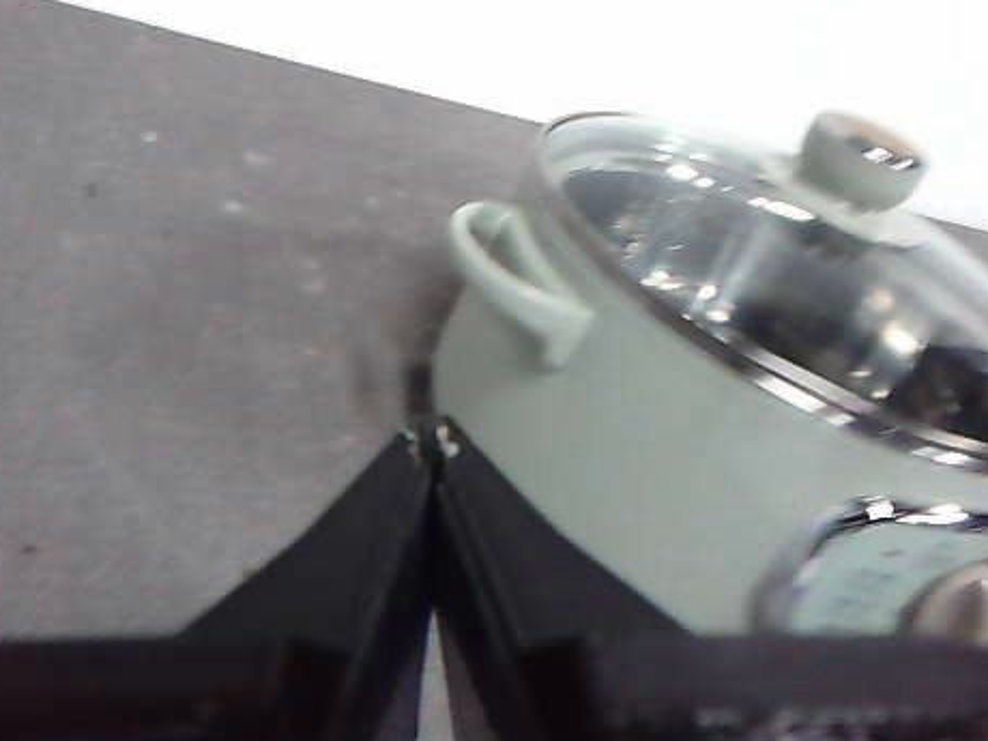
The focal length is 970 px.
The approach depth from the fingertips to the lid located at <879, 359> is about 302 mm.
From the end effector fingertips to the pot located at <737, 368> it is 198 mm.
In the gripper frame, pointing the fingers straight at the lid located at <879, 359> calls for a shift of 212 mm to the right and 138 mm down.
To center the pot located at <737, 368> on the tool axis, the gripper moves 96 mm to the right and 69 mm down.
